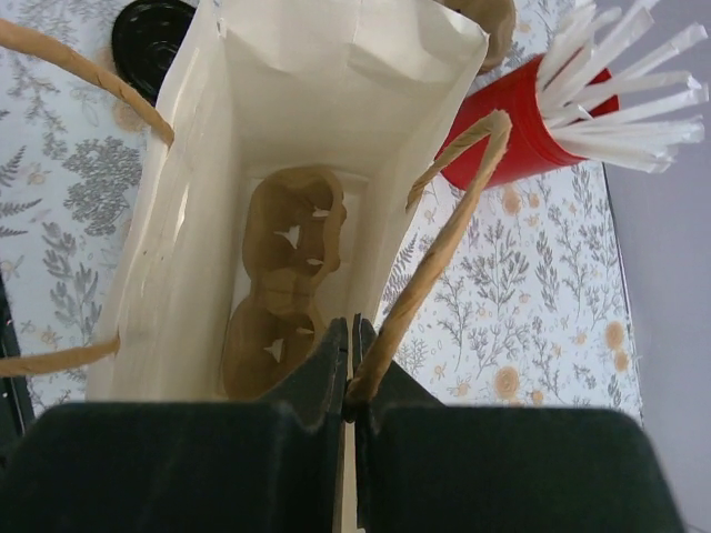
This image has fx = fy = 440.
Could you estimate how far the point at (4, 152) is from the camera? 34.0 centimetres
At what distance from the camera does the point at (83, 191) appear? 36.1 centimetres
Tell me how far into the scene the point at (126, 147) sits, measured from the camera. 37.4 centimetres
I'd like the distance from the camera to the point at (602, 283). 60.7 centimetres
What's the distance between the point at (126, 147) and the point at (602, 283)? 60.5 centimetres
